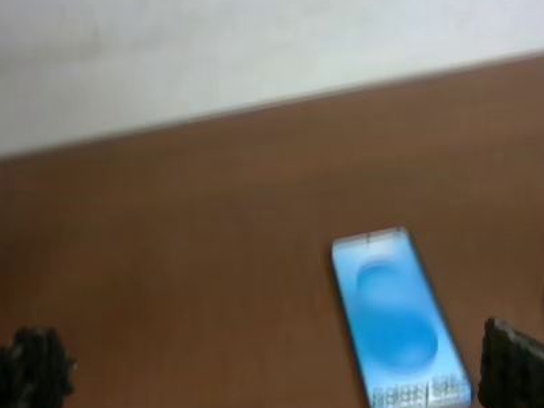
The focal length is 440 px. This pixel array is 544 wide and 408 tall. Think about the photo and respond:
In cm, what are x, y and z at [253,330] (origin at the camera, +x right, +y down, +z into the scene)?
(-1.7, 11.0, 38.8)

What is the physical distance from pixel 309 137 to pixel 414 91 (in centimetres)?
15.9

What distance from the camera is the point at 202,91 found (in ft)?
1.888

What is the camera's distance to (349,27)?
0.533 meters

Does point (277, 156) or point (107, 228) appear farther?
point (277, 156)

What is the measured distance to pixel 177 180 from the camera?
0.533 m

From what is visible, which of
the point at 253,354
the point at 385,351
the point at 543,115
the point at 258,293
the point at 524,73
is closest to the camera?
the point at 385,351

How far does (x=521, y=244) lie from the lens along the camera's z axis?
402 millimetres

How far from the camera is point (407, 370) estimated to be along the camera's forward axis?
0.338 m

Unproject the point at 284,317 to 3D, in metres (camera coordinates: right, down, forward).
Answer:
(0.011, 0.100, 0.391)

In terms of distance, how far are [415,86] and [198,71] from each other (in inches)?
11.33

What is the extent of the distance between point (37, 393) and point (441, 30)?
0.587 metres

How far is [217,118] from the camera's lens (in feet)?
1.986

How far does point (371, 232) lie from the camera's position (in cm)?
43.9

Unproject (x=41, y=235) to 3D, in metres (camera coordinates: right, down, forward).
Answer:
(-0.266, 0.036, 0.509)

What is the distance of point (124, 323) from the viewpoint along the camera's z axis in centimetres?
41.4

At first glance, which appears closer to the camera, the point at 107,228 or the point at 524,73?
the point at 107,228

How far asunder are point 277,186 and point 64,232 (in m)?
0.249

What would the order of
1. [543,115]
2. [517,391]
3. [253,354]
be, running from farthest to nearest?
[543,115]
[253,354]
[517,391]

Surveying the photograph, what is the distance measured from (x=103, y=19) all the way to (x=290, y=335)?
15.75 inches

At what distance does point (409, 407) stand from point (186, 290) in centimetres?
22.0

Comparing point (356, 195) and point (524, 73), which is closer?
point (356, 195)

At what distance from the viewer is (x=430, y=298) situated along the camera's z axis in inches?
14.66
